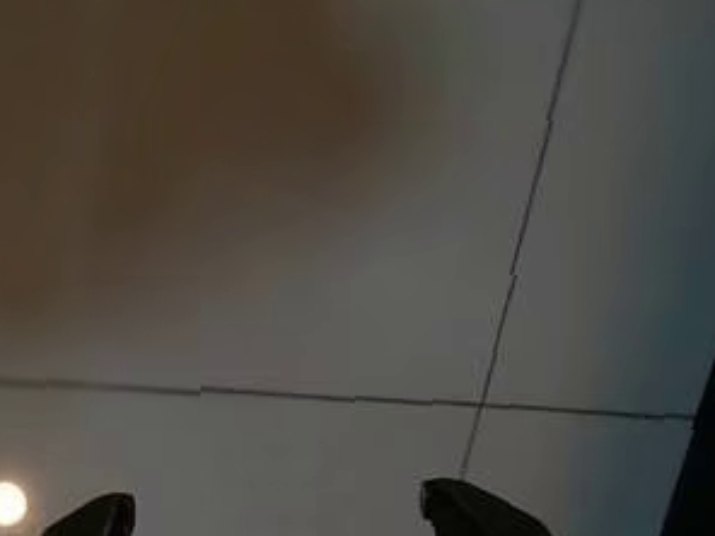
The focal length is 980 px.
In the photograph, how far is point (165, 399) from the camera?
2.174 ft

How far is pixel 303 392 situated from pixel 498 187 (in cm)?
21.1

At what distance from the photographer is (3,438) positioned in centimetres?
61.1

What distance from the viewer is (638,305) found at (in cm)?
84.9

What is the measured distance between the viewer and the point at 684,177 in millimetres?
850

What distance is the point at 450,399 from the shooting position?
2.543 ft

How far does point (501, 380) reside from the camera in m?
0.79

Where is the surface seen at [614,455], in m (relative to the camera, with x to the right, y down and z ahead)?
(0.217, 0.161, 0.869)

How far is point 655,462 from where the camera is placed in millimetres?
890

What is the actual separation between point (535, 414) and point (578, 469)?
0.08 metres

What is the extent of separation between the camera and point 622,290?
838mm

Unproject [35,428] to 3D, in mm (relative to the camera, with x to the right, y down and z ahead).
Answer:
(-214, 105, 621)

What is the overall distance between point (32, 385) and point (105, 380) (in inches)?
1.92

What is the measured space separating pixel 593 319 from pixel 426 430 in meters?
0.17

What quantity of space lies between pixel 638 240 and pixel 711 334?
121mm

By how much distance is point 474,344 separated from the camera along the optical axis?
0.78 metres

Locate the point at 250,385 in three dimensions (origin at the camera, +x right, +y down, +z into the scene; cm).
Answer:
(-7.7, 8.3, 69.0)
